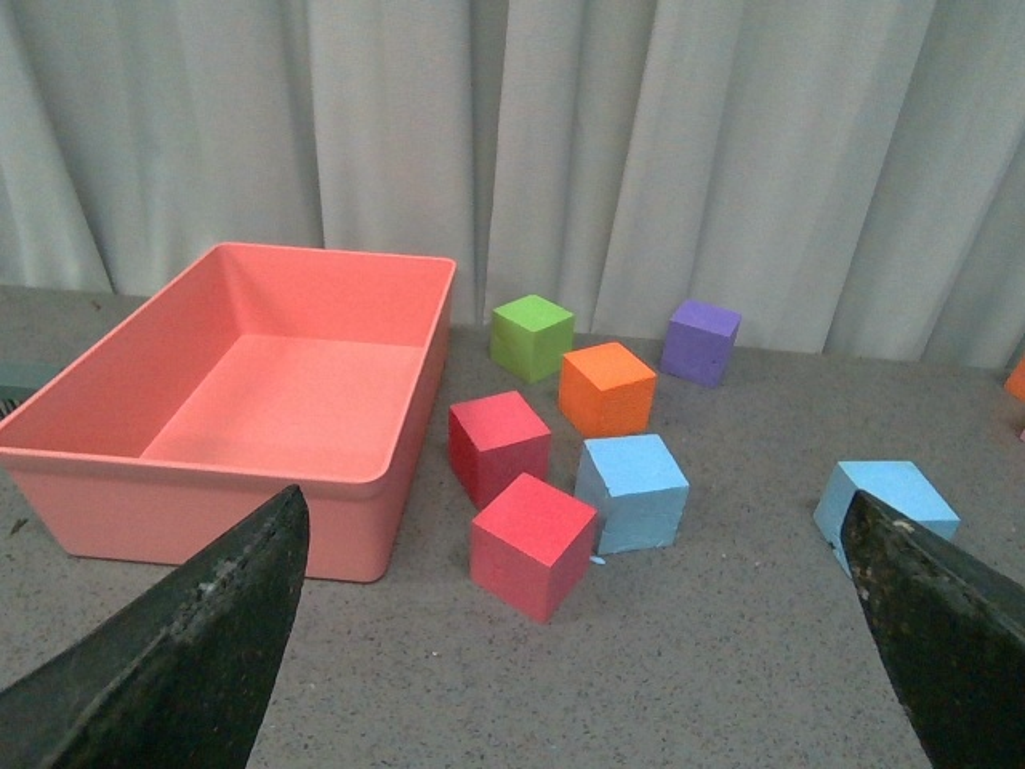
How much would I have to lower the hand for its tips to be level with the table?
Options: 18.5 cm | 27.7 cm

27.7 cm

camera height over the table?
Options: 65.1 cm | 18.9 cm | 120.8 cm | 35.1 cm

35.1 cm

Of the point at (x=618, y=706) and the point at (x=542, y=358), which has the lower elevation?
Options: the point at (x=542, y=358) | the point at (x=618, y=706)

the point at (x=618, y=706)

